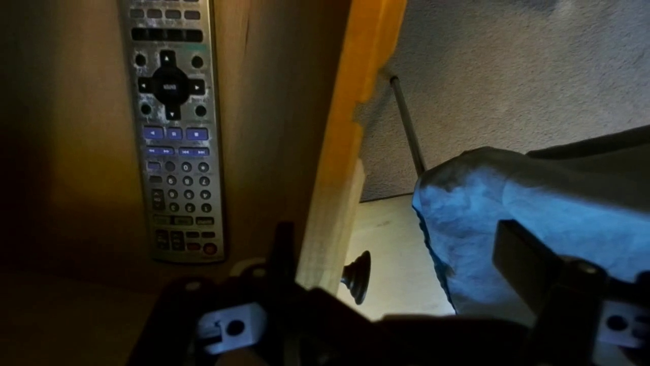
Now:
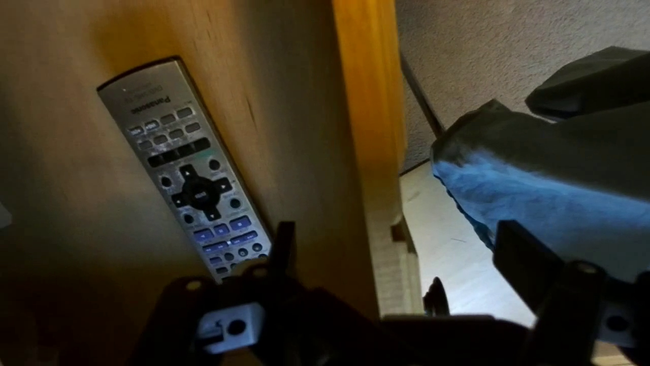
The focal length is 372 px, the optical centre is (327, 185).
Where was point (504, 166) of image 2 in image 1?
[502, 185]
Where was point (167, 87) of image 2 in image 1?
out of view
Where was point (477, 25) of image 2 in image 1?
[471, 112]
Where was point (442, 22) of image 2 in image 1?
[443, 97]
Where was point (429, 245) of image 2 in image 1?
[380, 279]
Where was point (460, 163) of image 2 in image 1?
[451, 187]
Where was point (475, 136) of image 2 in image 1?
[478, 158]
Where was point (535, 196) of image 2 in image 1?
hidden
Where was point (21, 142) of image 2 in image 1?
out of view
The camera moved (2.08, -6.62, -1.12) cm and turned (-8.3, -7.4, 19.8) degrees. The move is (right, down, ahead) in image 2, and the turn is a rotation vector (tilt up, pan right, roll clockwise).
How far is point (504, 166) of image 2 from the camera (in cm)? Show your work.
Same point in image 1: (502, 185)
Lens distortion: small
With the camera's turn undone = (502, 185) rotated by (8.3, 7.4, -19.8) degrees = (548, 55)
Shift in y = 55 - 166 = -111 px
Pixels from centre = 55 - 185 = -130 px
Depth = (focal length · move down - pixels from centre · move ahead) / shift = (372 · (-6.62) - (-130) · (-1.12)) / (-111) = (-2462.64 - 145.6) / (-111) = -2608.24 / (-111) = 23.5 cm
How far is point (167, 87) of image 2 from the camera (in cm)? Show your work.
Same point in image 1: out of view, so can't triangulate
Depth by eye ≈ 19.9 cm
